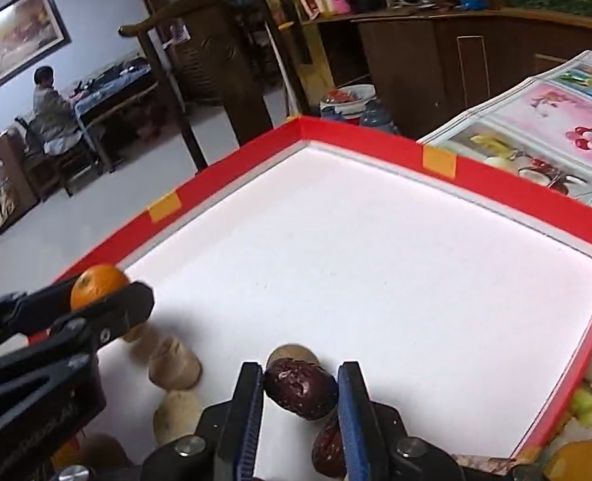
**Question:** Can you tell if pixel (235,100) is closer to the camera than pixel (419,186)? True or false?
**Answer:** false

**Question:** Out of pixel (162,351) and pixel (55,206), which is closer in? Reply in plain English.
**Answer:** Pixel (162,351) is nearer the lens.

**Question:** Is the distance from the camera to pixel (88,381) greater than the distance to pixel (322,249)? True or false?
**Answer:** false

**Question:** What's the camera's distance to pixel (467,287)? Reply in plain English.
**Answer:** Looks like 17.1 cm.

